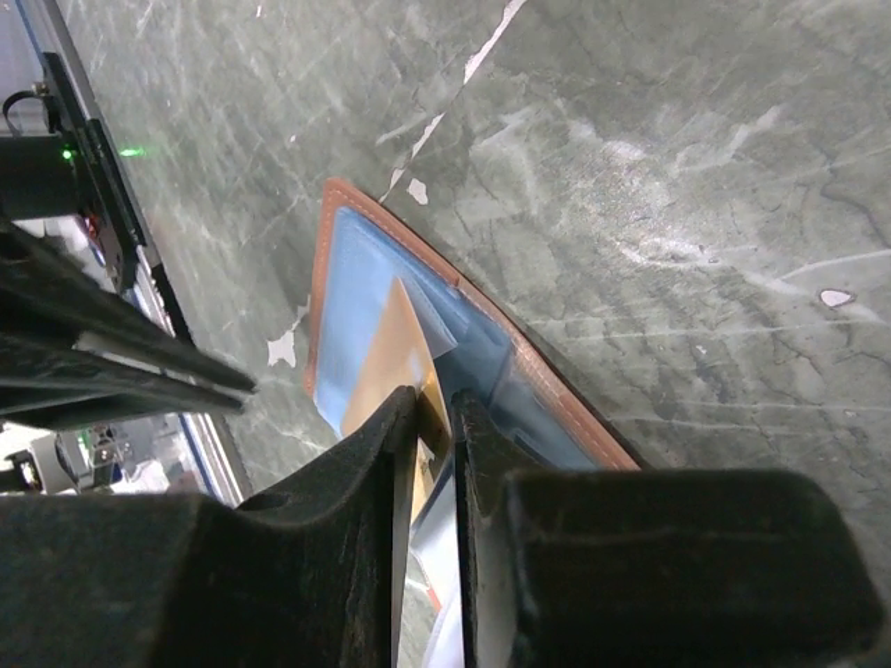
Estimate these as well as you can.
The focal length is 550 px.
1. Gripper needs to go left or right to reach the tan cover at (552, 390)?
Right
